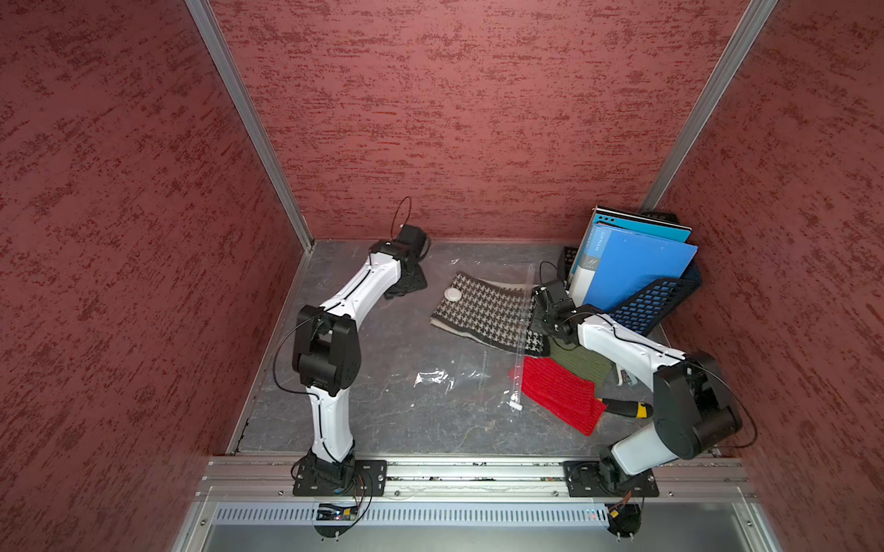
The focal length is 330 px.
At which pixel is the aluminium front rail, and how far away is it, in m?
(411, 479), 0.765 m
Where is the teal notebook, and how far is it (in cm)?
(619, 217), 87.8 cm
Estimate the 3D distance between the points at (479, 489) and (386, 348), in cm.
41.9
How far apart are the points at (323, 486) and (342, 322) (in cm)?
41.8
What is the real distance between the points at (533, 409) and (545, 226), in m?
0.638
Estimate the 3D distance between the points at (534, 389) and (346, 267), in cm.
72.7
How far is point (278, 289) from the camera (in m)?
1.079
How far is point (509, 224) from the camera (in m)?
1.189
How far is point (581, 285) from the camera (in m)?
0.932
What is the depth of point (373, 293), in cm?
59.7
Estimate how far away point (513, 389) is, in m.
0.860
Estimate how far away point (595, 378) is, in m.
0.894
